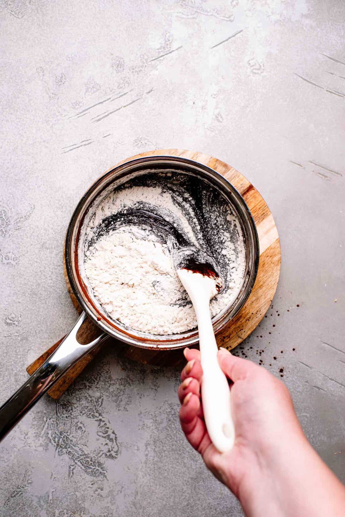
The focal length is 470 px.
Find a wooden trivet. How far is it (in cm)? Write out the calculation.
Pixel: (235, 325)
Endpoints: (53, 397), (272, 217)
Span in the image = √((272 − 53)² + (397 − 217)²) = 283 px
Real span ≈ 30.2 cm
Distance from the camera = focal length × real span ÷ span in the image = 470 × 30.2 ÷ 283 = 50.2 cm
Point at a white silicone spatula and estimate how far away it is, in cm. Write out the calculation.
Pixel: (212, 371)
Endpoints: (193, 260), (224, 451)
Span in the image = √((224 − 193)² + (451 − 260)²) = 193 px
Real span ≈ 16.1 cm
Distance from the camera = focal length × real span ÷ span in the image = 470 × 16.1 ÷ 193 = 39.2 cm
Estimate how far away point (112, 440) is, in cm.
52.9
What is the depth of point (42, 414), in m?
0.533
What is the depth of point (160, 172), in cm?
47.9
